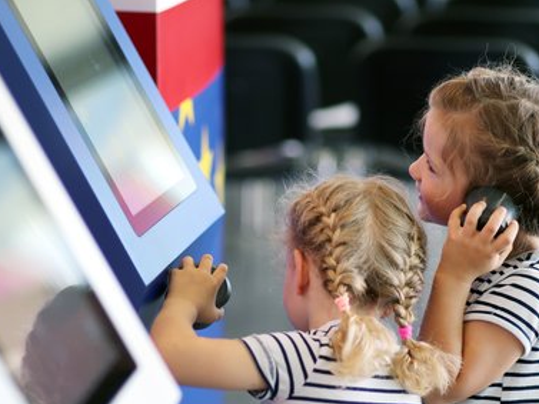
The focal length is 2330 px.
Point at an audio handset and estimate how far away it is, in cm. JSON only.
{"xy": [491, 206], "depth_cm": 248.8}
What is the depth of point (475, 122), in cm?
255.1
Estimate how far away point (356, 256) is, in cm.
244.4
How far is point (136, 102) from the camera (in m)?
2.519
